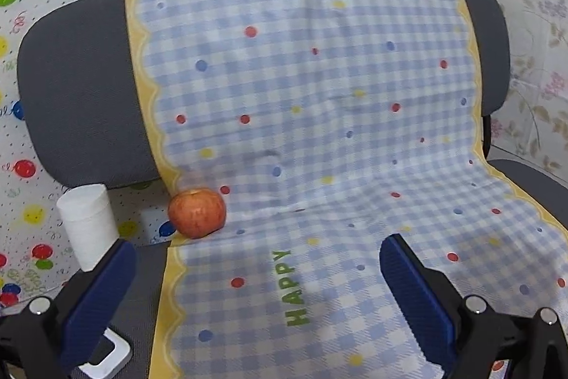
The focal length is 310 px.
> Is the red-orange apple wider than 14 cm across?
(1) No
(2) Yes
1
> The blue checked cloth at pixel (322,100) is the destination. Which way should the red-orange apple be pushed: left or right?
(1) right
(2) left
1
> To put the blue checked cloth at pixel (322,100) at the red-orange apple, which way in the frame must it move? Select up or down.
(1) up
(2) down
2
